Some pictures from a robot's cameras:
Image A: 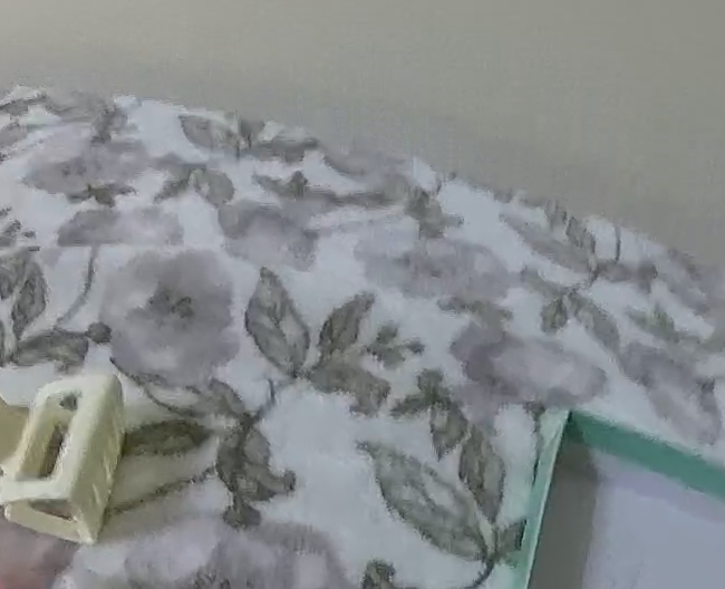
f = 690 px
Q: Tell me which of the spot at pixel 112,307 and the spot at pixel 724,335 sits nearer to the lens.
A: the spot at pixel 112,307
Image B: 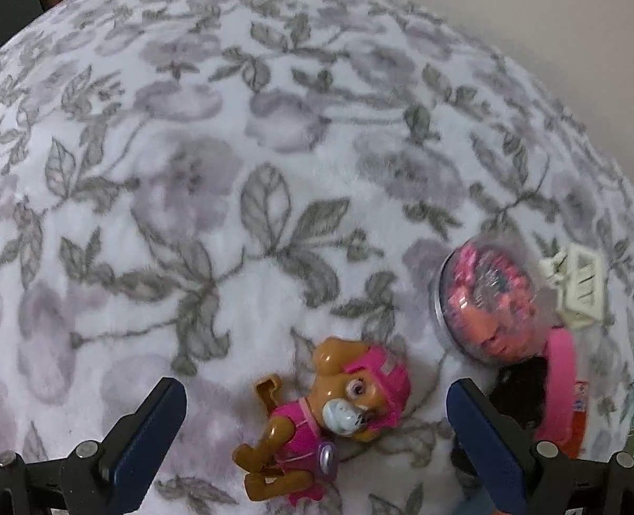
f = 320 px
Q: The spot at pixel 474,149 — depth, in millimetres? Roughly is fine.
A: 211 millimeters
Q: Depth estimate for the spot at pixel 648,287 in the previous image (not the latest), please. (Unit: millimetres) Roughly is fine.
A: 371 millimeters
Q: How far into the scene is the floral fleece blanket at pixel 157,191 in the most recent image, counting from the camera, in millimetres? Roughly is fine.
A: 160 millimeters
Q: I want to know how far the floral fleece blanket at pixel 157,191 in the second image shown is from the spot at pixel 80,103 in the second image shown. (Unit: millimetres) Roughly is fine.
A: 128 millimeters
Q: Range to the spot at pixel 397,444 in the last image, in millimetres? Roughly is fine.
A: 133 millimeters
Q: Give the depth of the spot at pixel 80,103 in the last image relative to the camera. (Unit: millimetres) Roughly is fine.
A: 179 millimeters
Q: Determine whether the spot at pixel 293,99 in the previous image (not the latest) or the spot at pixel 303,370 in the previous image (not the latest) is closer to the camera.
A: the spot at pixel 303,370 in the previous image (not the latest)
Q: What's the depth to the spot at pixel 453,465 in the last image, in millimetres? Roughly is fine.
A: 131 millimeters
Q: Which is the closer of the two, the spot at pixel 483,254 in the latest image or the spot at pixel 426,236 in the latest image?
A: the spot at pixel 483,254 in the latest image
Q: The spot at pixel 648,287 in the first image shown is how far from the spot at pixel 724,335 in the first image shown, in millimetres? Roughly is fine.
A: 52 millimeters
